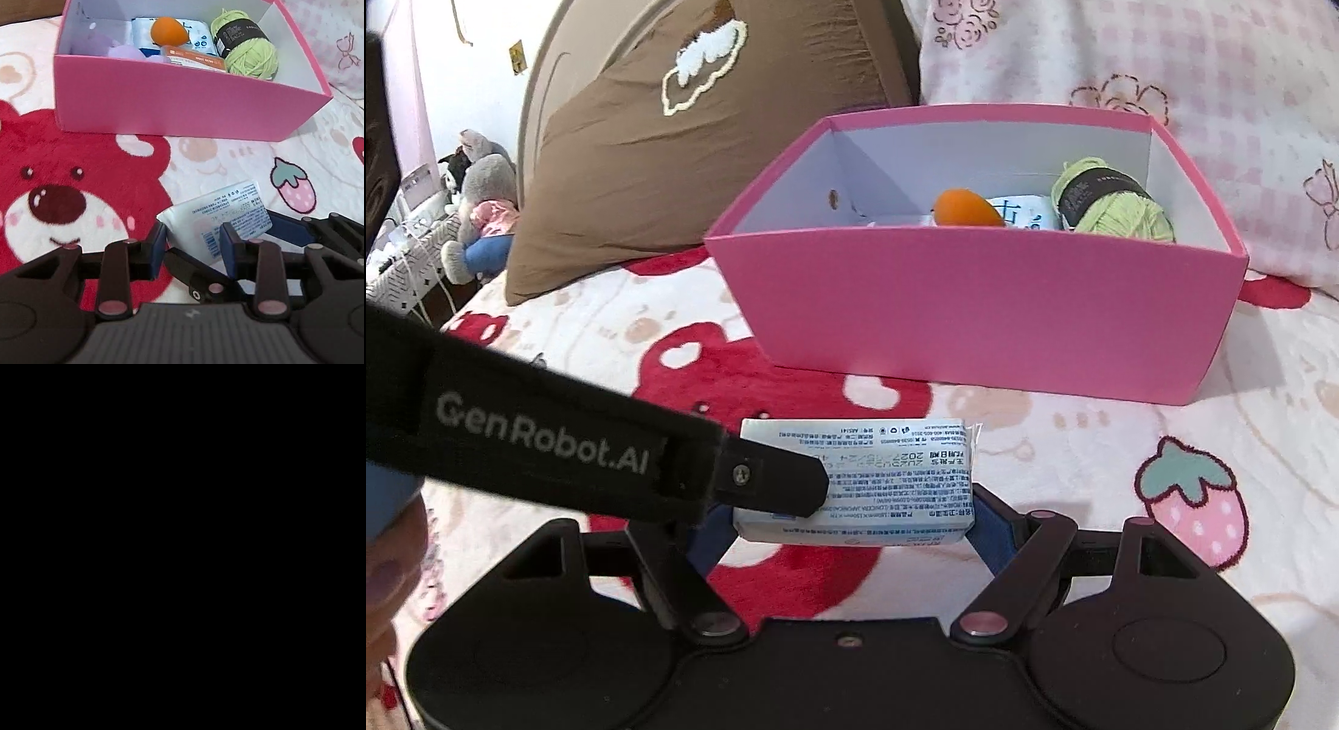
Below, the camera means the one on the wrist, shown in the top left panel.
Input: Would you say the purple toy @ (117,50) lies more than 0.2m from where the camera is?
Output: yep
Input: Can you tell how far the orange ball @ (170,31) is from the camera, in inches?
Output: 11.8in
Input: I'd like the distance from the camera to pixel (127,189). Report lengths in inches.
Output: 10.2in
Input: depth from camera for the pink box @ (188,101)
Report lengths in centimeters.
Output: 24.3cm
